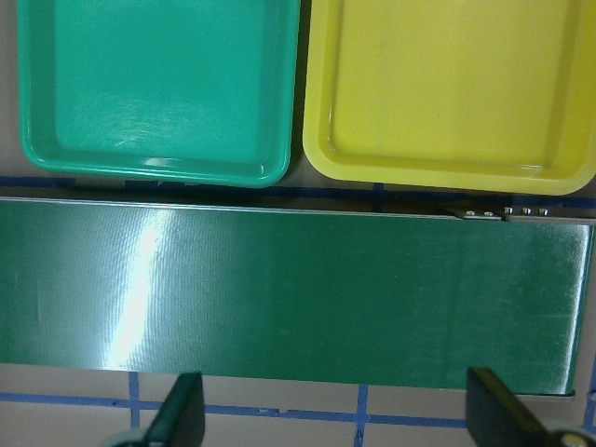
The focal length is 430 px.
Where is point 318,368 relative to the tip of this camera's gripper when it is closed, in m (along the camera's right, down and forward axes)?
(0.005, 0.070, 0.221)

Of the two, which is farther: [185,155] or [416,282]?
[185,155]

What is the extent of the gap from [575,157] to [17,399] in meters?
0.620

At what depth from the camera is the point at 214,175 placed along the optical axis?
399mm

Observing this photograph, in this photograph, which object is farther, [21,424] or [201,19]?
[21,424]

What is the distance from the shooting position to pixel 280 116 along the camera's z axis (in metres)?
0.389

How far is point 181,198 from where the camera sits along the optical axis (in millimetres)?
383

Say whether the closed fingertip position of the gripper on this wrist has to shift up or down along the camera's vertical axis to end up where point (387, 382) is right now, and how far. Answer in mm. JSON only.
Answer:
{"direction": "down", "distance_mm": 82}

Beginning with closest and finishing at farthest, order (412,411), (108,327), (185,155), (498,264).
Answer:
(498,264), (108,327), (185,155), (412,411)

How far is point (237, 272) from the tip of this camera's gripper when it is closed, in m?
0.221

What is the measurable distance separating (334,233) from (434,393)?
22.1 centimetres

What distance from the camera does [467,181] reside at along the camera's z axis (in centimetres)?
38.5

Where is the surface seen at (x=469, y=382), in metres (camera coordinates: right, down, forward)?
(0.056, 0.052, 0.141)

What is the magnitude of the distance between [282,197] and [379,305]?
138mm

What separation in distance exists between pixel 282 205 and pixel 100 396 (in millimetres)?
291

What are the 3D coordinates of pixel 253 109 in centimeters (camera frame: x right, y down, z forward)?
(-4.3, -10.8, 40.8)

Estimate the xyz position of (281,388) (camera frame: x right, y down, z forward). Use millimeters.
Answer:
(-19, 174, 456)

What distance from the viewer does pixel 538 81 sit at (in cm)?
39.4

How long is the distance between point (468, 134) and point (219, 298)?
27.3 centimetres

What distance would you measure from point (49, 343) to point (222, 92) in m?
0.277

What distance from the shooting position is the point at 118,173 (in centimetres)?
40.3

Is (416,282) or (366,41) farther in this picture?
(366,41)

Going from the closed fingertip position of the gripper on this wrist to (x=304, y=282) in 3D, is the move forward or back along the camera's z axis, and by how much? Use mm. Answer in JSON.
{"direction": "forward", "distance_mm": 209}

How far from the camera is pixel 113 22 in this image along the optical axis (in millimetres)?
401

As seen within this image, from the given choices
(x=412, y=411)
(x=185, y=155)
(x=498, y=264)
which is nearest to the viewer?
(x=498, y=264)

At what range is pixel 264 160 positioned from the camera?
41.1 cm

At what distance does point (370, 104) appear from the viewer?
0.403 m
